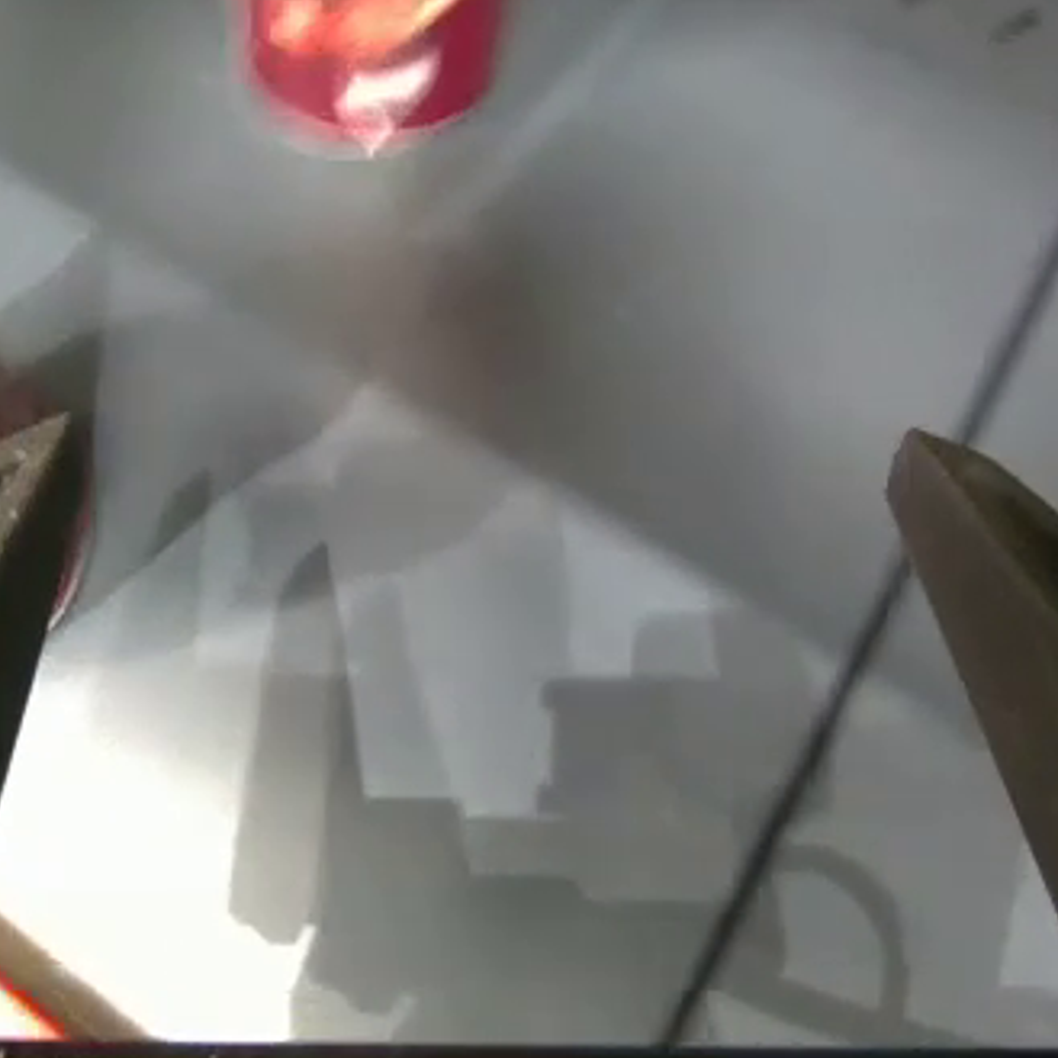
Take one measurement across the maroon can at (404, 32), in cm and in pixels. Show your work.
Physical size ≈ 6.1 cm
Opposite edges: (246, 32), (500, 32)
Apparent size = 500 - 246 = 254 px
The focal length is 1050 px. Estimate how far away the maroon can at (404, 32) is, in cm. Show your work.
Distance = focal length · physical size / apparent size = 1050 · 6.1 / 254 = 25.2 cm
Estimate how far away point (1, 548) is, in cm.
9.5
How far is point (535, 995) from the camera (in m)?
0.18
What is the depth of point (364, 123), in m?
0.26
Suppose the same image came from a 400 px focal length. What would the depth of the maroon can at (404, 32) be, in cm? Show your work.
Distance = focal length · physical size / apparent size = 400 · 6.1 / 254 = 9.6 cm
